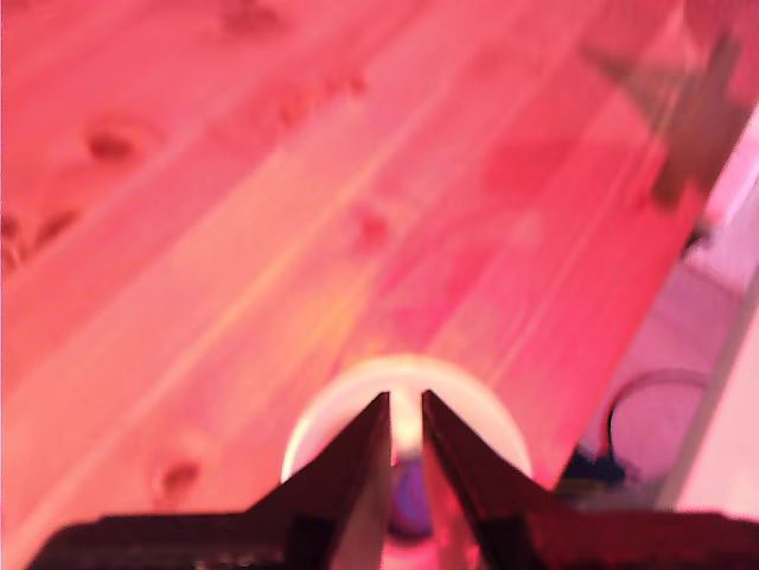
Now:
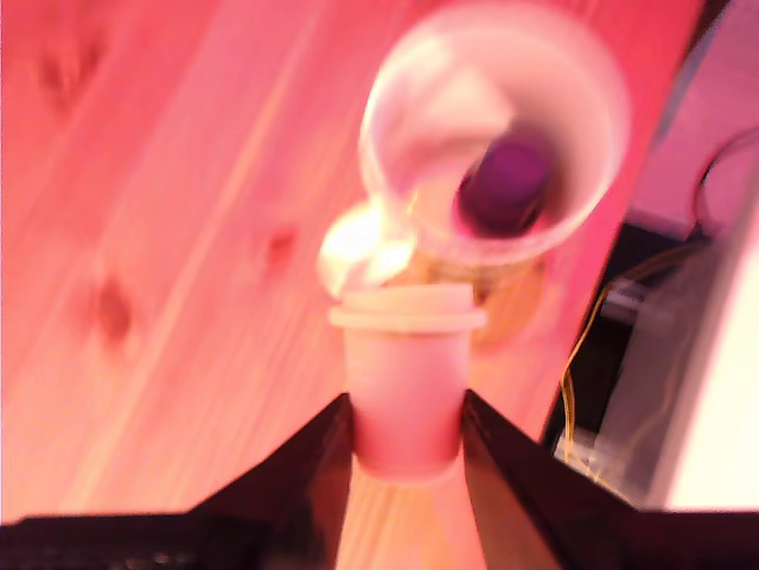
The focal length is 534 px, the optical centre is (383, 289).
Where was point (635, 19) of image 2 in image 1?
[572, 345]
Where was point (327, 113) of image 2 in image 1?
[273, 349]
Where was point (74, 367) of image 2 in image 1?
out of view
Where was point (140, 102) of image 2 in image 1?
[88, 283]
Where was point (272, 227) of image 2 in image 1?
[177, 456]
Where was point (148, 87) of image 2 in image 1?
[102, 270]
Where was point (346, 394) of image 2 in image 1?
on the gripper
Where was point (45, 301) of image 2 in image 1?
out of view
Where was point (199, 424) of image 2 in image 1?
out of view
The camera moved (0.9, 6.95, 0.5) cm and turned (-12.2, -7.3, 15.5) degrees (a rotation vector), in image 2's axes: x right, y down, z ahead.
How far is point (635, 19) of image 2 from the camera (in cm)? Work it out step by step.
Same point in image 1: (572, 345)
Lens distortion: small
With the camera's turn undone = (572, 345) rotated by (12.2, 7.3, -15.5) degrees = (648, 166)
Shift in y = 166 - 19 = 147 px
Pixels from centre = 166 - 289 = -123 px
Depth = (focal length × move down - pixels from centre × move ahead) / shift = (534 × 6.95 - (-123) × 0.5) / 147 = (3711.3 - (-61.5)) / 147 = 3772.8 / 147 = 25.7 cm
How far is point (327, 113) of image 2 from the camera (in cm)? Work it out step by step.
Same point in image 1: (273, 349)
Lens distortion: small
With the camera's turn undone = (273, 349) rotated by (12.2, 7.3, -15.5) degrees = (347, 254)
Shift in y = 254 - 113 = 141 px
Pixels from centre = 254 - 289 = -35 px
Depth = (focal length × move down - pixels from centre × move ahead) / shift = (534 × 6.95 - (-35) × 0.5) / 141 = (3711.3 - (-17.5)) / 141 = 3728.8 / 141 = 26.4 cm
